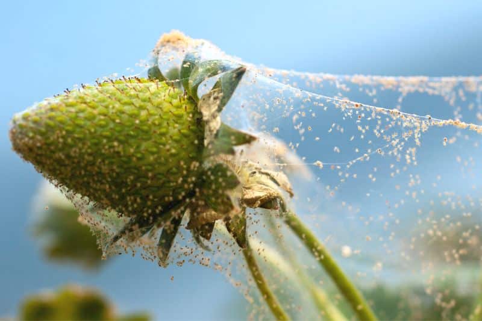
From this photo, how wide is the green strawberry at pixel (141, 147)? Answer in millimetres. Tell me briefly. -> It measures about 19 millimetres.
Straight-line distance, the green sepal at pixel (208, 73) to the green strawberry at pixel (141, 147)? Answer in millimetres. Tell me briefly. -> Close to 12 millimetres.
